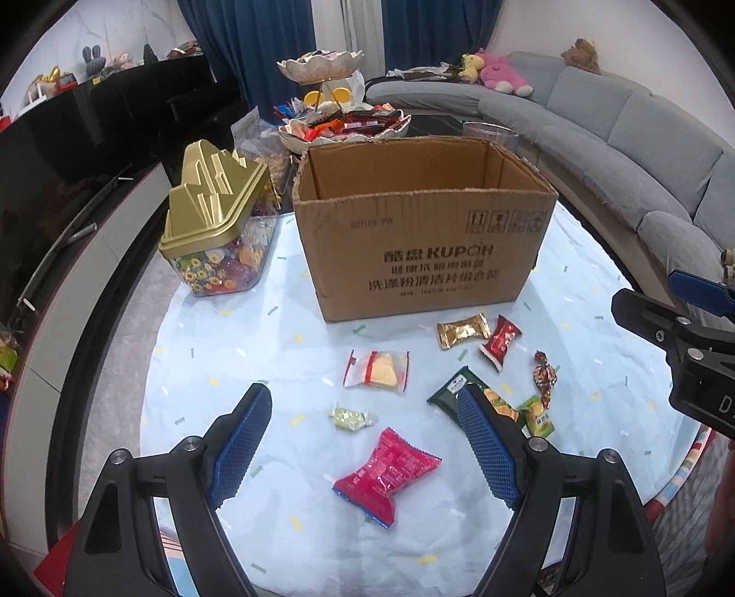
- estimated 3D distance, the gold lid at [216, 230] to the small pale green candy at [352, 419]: 25.3 centimetres.
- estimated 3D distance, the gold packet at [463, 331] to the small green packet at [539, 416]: 12.0 centimetres.
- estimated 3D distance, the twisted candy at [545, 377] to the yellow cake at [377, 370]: 17.0 centimetres.
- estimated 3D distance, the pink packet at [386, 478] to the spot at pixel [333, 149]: 33.8 centimetres.
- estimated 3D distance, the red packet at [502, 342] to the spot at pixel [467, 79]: 248.2 centimetres.
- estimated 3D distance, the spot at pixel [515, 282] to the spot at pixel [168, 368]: 43.0 centimetres.
